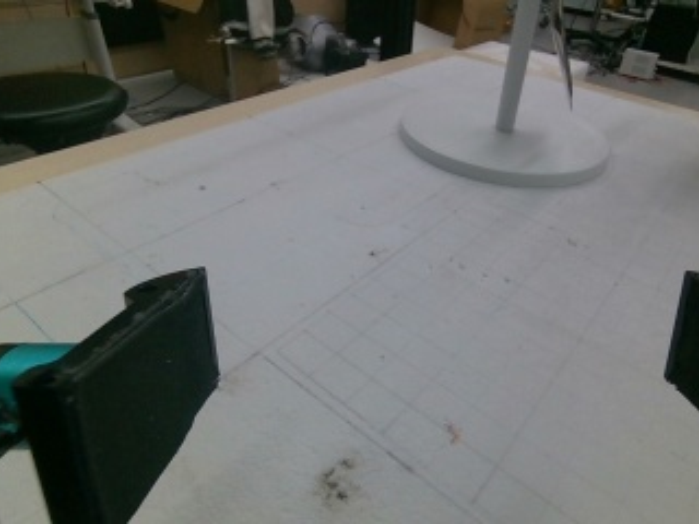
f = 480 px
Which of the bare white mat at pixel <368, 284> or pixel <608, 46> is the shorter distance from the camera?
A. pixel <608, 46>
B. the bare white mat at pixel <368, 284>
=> B
